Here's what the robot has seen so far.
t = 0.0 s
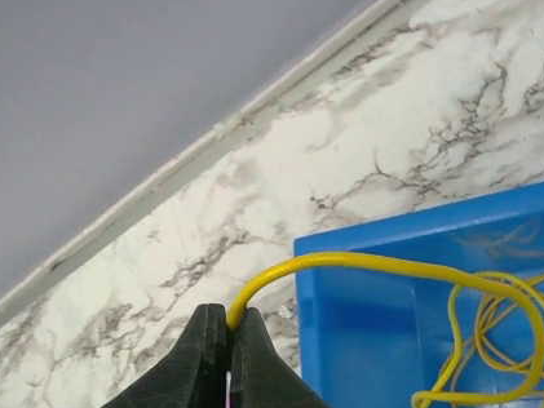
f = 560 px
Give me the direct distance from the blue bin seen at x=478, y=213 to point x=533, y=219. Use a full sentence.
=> In the real scene, the blue bin seen at x=478, y=213 and point x=533, y=219 are separated by 0.8 inches, point to point.
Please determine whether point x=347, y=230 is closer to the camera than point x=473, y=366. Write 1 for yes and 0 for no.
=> 1
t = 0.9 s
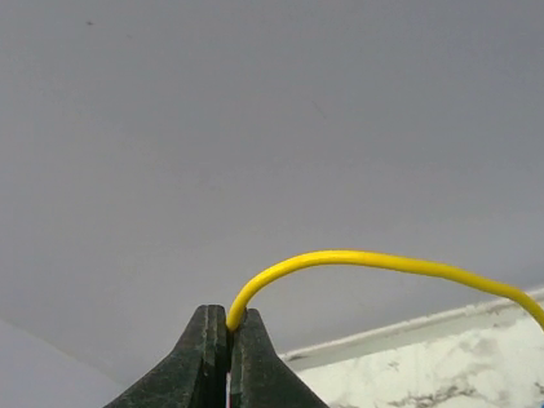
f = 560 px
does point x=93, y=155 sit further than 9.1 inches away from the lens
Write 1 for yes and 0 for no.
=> 1
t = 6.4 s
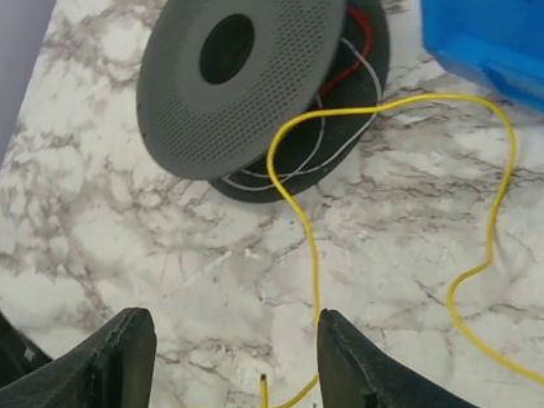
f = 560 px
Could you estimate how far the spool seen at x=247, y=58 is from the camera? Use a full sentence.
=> The distance between the camera and the spool seen at x=247, y=58 comes out to 16.9 inches.
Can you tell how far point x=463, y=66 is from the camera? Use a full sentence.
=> Judging by eye, point x=463, y=66 is 12.4 inches from the camera.
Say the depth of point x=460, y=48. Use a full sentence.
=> The camera sees point x=460, y=48 at a depth of 12.2 inches.
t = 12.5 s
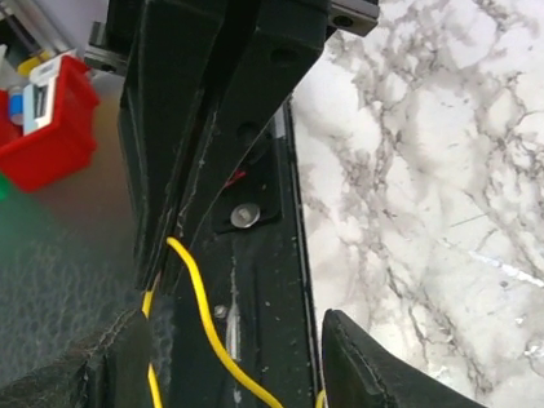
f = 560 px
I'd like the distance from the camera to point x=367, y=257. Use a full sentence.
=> Relative to the camera, point x=367, y=257 sits at a depth of 18.7 inches.
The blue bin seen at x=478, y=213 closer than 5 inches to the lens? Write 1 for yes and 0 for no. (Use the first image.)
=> 0
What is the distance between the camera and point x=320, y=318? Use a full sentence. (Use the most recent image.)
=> The distance from the camera to point x=320, y=318 is 17.9 inches.
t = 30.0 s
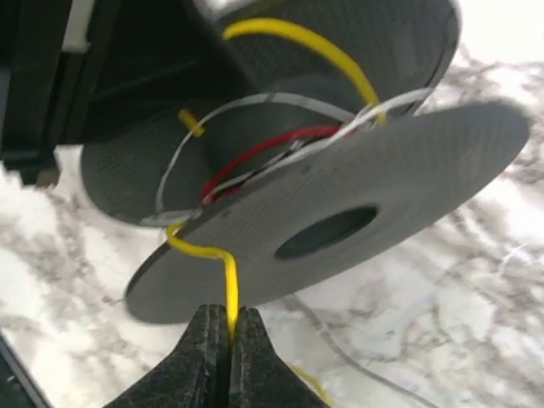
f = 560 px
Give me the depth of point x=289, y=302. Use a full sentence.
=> Point x=289, y=302 appears at a camera distance of 15.4 inches.
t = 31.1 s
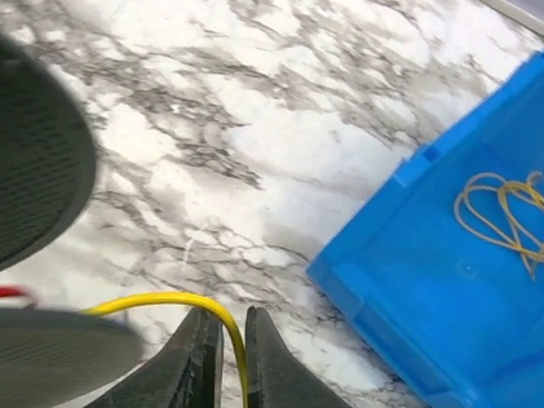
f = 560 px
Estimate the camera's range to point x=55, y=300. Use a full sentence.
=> Point x=55, y=300 has a depth from the camera of 13.6 inches.
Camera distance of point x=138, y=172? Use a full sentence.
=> The z-distance from the camera to point x=138, y=172 is 15.8 inches.
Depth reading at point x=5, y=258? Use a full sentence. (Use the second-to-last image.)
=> The camera is separated from point x=5, y=258 by 16.5 inches.
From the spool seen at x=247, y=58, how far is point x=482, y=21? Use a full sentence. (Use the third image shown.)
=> A string stretched from the spool seen at x=247, y=58 to point x=482, y=21 would measure 6.7 inches.
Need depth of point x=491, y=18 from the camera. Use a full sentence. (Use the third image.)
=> The distance from the camera to point x=491, y=18 is 13.0 inches.
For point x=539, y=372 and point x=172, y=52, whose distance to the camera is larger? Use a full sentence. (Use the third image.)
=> Between point x=539, y=372 and point x=172, y=52, the more distant from the lens is point x=172, y=52.
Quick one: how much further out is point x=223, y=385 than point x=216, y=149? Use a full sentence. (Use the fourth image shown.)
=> Subtracting the depth of point x=216, y=149 from that of point x=223, y=385 gives 10.1 inches.
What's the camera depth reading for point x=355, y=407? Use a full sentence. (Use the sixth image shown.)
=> Relative to the camera, point x=355, y=407 sits at a depth of 14.0 inches.
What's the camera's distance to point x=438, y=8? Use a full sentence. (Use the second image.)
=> Point x=438, y=8 appears at a camera distance of 16.1 inches.
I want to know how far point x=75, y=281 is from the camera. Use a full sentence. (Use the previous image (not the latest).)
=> In camera coordinates, point x=75, y=281 has a depth of 16.1 inches.
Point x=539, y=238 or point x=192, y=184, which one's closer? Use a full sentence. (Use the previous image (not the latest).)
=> Looking at point x=192, y=184 and point x=539, y=238, the camera sits closer to point x=192, y=184.
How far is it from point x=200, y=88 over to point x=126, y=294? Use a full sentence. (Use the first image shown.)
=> Point x=200, y=88 and point x=126, y=294 are 7.9 inches apart.
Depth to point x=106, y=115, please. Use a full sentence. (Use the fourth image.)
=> The z-distance from the camera to point x=106, y=115 is 29.8 inches.
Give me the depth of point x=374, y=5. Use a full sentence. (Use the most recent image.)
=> The range from the camera to point x=374, y=5 is 21.5 inches.
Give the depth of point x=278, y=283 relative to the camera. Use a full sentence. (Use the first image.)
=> Point x=278, y=283 appears at a camera distance of 16.0 inches.
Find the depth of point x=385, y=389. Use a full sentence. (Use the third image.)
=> The picture puts point x=385, y=389 at a depth of 3.4 inches.
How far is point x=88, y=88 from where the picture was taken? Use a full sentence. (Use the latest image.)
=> The picture puts point x=88, y=88 at a depth of 16.8 inches.
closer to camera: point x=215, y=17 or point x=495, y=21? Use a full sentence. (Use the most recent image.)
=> In the depth comparison of point x=215, y=17 and point x=495, y=21, the closer one is point x=215, y=17.
